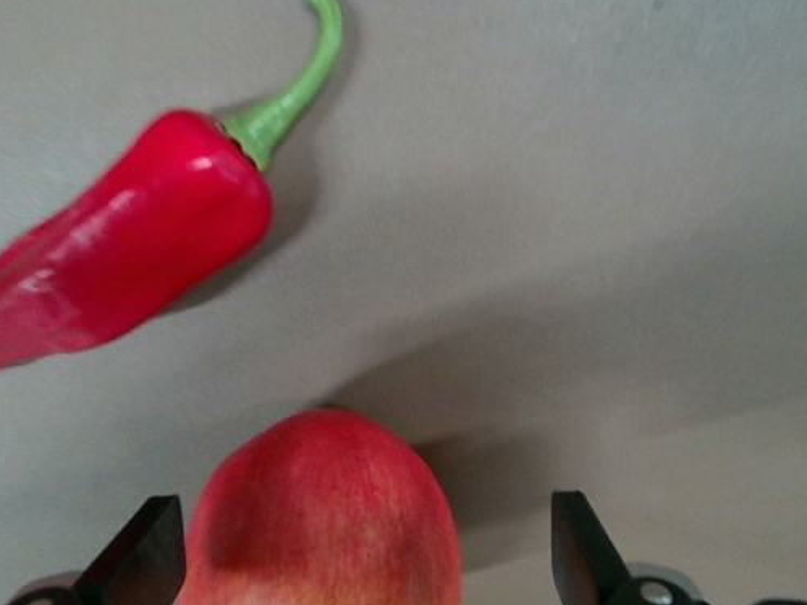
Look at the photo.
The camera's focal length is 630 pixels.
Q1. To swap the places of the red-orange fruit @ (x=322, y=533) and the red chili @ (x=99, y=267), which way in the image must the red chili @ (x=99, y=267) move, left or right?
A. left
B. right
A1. B. right

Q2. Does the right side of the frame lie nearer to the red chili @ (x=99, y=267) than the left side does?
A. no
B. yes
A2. A. no

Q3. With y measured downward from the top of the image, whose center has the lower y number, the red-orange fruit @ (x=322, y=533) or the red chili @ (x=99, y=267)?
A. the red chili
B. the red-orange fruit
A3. A. the red chili

